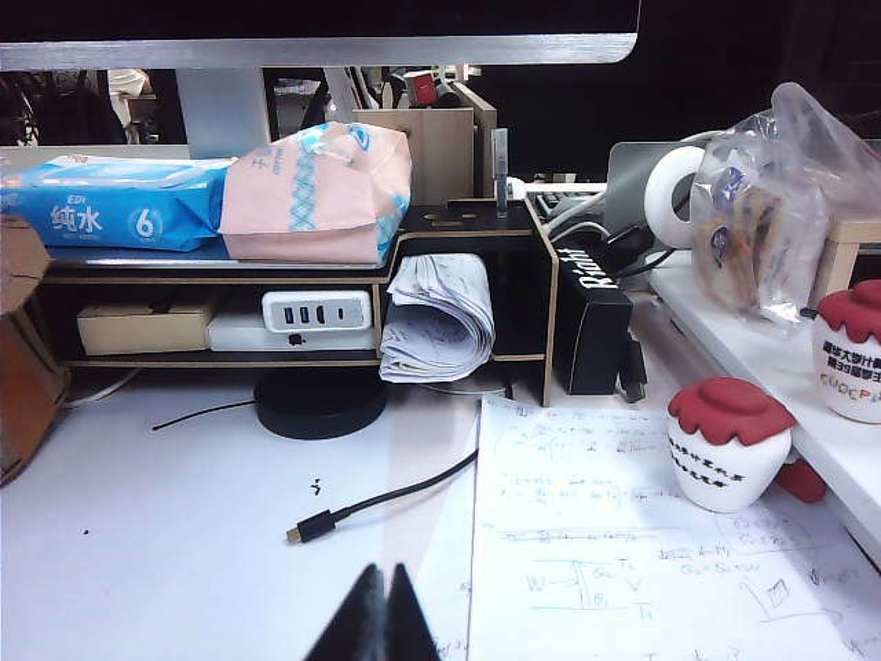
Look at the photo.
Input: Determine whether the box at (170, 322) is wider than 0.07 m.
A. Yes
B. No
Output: B. No
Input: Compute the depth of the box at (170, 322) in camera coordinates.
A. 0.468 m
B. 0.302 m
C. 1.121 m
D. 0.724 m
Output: A. 0.468 m
